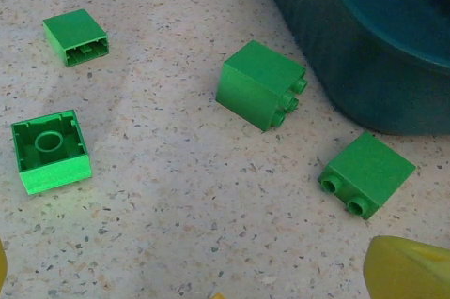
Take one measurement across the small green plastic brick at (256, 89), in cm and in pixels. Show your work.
Actual span ≈ 4.5 cm
Opposite edges: (240, 116), (280, 53)
Apparent span = √((280 − 240)² + (116 − 53)²) = 75 px
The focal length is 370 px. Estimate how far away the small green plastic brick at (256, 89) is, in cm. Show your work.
Distance = focal length × actual span ÷ apparent span = 370 × 4.5 ÷ 75 = 22.2 cm
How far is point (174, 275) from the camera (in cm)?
16.1
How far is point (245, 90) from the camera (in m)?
0.212
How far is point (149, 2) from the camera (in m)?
0.305
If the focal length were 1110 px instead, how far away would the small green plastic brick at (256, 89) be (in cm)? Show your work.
Distance = focal length × actual span ÷ apparent span = 1110 × 4.5 ÷ 75 = 66.6 cm
